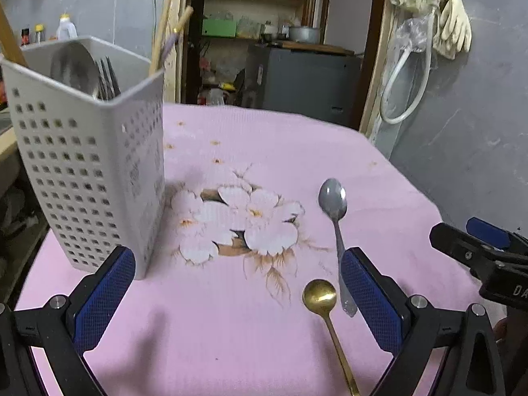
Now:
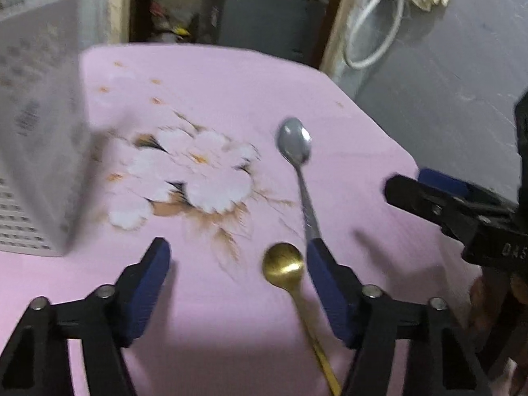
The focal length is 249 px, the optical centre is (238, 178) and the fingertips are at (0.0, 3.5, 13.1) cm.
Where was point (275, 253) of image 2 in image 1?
[314, 287]
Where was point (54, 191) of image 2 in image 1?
[143, 228]
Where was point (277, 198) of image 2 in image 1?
[317, 245]
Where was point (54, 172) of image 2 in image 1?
[144, 214]
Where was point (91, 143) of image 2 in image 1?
[165, 193]
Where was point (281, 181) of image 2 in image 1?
[321, 232]
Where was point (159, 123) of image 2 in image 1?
[221, 180]
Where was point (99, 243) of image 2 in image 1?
[174, 272]
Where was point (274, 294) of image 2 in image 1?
[312, 318]
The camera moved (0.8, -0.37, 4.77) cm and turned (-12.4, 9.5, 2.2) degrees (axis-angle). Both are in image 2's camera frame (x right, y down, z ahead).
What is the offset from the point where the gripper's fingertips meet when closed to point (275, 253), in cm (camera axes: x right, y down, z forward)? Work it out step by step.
Same point in image 1: (314, 287)
Lens distortion: too large to triangulate
Depth ≈ 14.4 cm
Right of the camera ≈ 2.2 cm
Down from the camera ≈ 4.5 cm
From the fingertips = (right, down, depth) - fingertips = (2.2, 4.5, 14.4) - (0.0, 3.5, 13.1) = (2.2, 1.0, 1.3) cm
Between the fingers? maybe
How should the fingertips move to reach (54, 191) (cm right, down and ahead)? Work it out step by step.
Same point in image 1: (143, 228)
Lens distortion: too large to triangulate
Depth ≈ 11.2 cm
Right of the camera ≈ -10.4 cm
Down from the camera ≈ 0.7 cm
From the fingertips = (right, down, depth) - fingertips = (-10.4, 0.7, 11.2) - (0.0, 3.5, 13.1) = (-10.4, -2.8, -1.9) cm
Between the fingers? no
